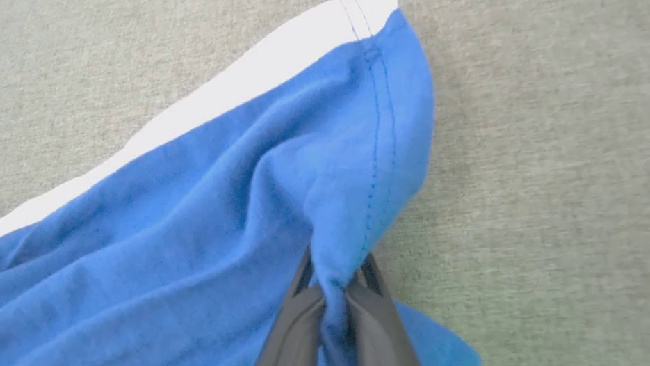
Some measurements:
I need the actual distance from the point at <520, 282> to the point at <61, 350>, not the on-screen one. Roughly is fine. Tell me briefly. Around 0.17 metres.
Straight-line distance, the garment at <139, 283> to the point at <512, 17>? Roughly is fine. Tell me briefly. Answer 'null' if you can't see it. Roughly 0.18 metres in a straight line.
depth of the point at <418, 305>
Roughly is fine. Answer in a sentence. The point at <418, 305> sits about 0.11 metres away.
